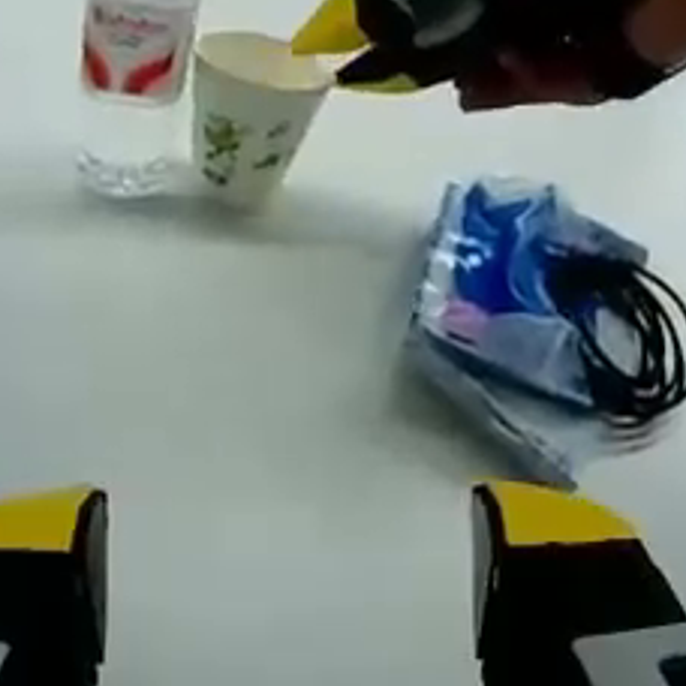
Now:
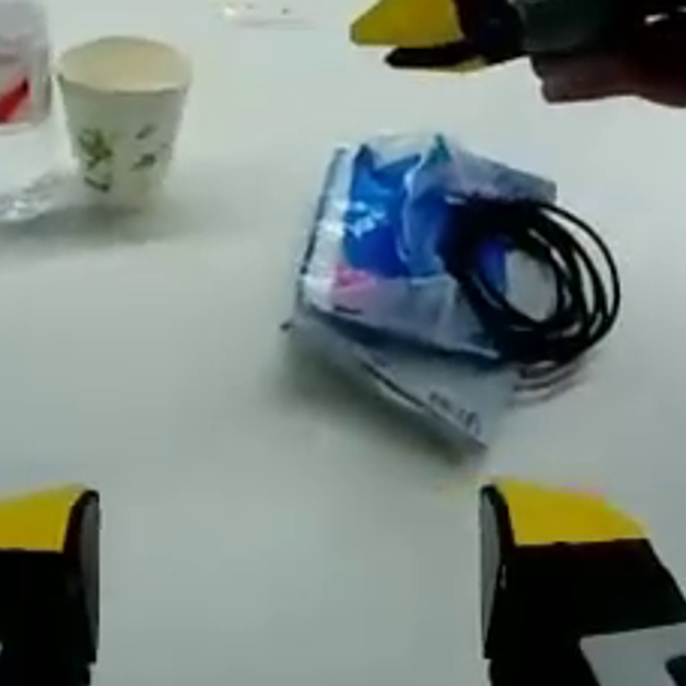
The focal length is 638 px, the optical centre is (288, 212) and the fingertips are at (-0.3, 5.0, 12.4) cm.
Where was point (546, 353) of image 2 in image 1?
[632, 408]
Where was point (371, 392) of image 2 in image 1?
[477, 422]
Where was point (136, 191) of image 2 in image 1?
[254, 189]
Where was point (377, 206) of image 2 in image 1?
[487, 244]
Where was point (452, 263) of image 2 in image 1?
[560, 309]
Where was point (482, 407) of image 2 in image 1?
[572, 451]
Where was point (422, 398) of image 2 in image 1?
[524, 434]
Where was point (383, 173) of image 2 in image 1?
[493, 213]
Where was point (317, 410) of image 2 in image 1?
[414, 435]
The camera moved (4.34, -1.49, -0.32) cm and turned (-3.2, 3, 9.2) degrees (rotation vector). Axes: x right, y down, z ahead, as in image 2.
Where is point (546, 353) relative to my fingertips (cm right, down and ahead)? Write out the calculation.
Match in image 1: (632, 408)
Lens distortion: too large to triangulate
Depth ≈ 29.1 cm
Right of the camera ≈ 12.7 cm
Down from the camera ≈ 6.9 cm
From the fingertips = (right, down, depth) − fingertips = (12.7, 6.9, 29.1) − (-0.3, 5.0, 12.4) = (13.0, 1.9, 16.7) cm
If I closed now, would that point be between the fingertips? no
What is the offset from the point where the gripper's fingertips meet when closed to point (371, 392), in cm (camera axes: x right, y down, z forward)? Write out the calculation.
Match in image 1: (477, 422)
Lens distortion: too large to triangulate
Depth ≈ 28.3 cm
Right of the camera ≈ 3.8 cm
Down from the camera ≈ 8.2 cm
From the fingertips = (right, down, depth) − fingertips = (3.8, 8.2, 28.3) − (-0.3, 5.0, 12.4) = (4.1, 3.2, 15.9) cm
If I closed now, would that point be between the fingertips? no
